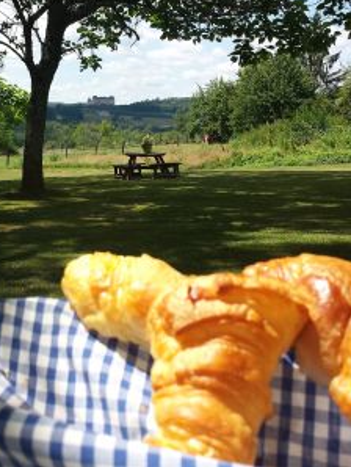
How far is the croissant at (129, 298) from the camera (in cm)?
133.3
